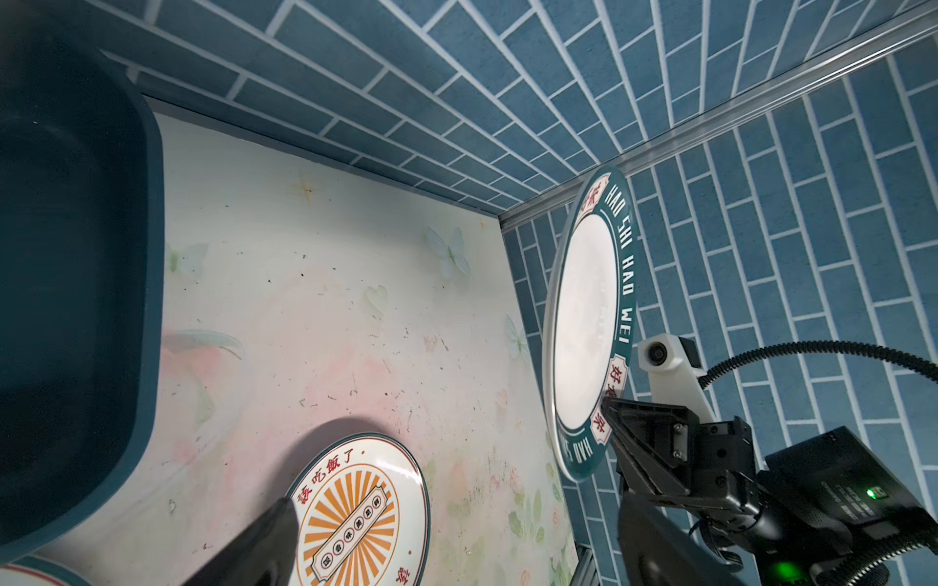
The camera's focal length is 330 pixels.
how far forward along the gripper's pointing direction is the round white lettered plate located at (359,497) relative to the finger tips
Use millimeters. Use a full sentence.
The remaining forward travel before the fingers are even with the round white lettered plate located at (359,497) is 163 mm.

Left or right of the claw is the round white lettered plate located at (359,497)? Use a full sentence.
Relative to the end effector, the round white lettered plate located at (359,497) falls on the left.

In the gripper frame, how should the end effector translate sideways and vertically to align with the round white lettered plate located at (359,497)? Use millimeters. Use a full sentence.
Aligning the claw with the round white lettered plate located at (359,497) in the gripper's frame takes 95 mm left and 211 mm down.

